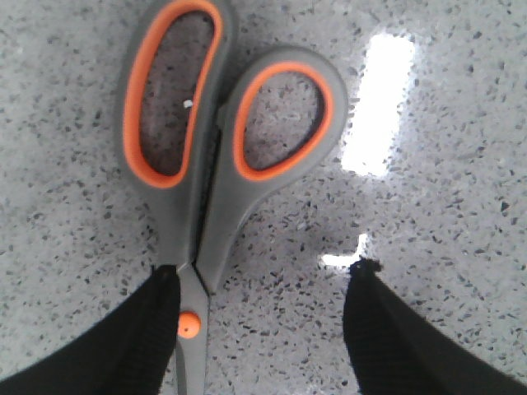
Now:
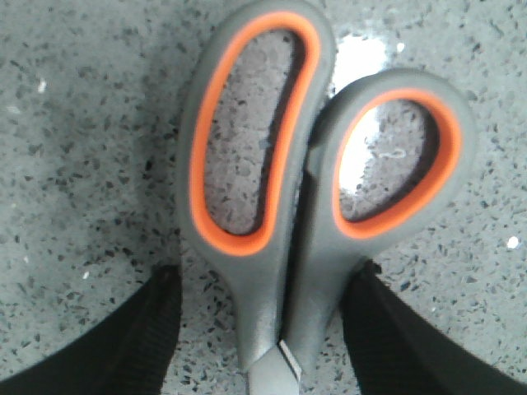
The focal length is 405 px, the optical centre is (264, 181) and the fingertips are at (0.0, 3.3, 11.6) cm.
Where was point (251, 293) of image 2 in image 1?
[171, 221]
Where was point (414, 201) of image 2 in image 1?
[300, 153]
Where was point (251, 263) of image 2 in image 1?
[171, 195]
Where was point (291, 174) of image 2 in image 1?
[202, 124]
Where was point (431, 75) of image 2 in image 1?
[317, 53]
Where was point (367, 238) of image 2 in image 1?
[261, 181]
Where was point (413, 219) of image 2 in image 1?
[297, 167]
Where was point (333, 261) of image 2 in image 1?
[234, 198]
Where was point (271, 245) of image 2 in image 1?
[185, 181]
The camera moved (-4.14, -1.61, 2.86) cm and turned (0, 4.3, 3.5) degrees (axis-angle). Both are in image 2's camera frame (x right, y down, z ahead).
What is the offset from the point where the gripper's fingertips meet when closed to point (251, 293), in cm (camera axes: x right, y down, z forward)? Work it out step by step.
Same point in image 1: (171, 221)
Lens distortion: small
Without the rotation = (171, 221) rotated by (0, -4.3, -3.5) degrees = (141, 228)
Shift in x = 141 - 251 = -110 px
Pixels from centre = 141 - 264 = -123 px
Depth = (focal length * move right - pixels from centre * move ahead) / shift = (405 * (-4.14) - (-123) * 2.86) / (-110) = (-1676.7 - (-351.78)) / (-110) = -1324.92 / (-110) = 12.0 cm
Right of the camera = (x - centre x) * depth / focal length = (251 - 264) * 12.0 / 405 = -0.4 cm
Down from the camera = (y - centre y) * depth / focal length = (293 - 181) * 12.0 / 405 = 3.3 cm
Offset = (right, down, depth) - fingertips = (-0.4, 3.3, 12.0) - (0.0, 3.3, 11.6) = (-0.4, 0.0, 0.4) cm
Between the fingers? yes
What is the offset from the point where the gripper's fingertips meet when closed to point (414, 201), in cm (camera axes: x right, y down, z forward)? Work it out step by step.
Same point in image 1: (300, 153)
Lens distortion: small
Without the rotation = (300, 153) rotated by (0, -4.3, -3.5) degrees = (268, 152)
Shift in x = 268 - 414 = -146 px
Pixels from centre = 268 - 264 = 4 px
Depth = (focal length * move right - pixels from centre * move ahead) / shift = (405 * (-4.14) - 4 * 2.86) / (-146) = (-1676.7 - 11.44) / (-146) = -1688.14 / (-146) = 11.6 cm
Right of the camera = (x - centre x) * depth / focal length = (414 - 264) * 11.6 / 405 = 4.3 cm
Down from the camera = (y - centre y) * depth / focal length = (201 - 181) * 11.6 / 405 = 0.6 cm
Offset = (right, down, depth) - fingertips = (4.3, 0.6, 11.6) - (0.0, 3.3, 11.6) = (4.3, -2.7, 0.0) cm
Between the fingers? no
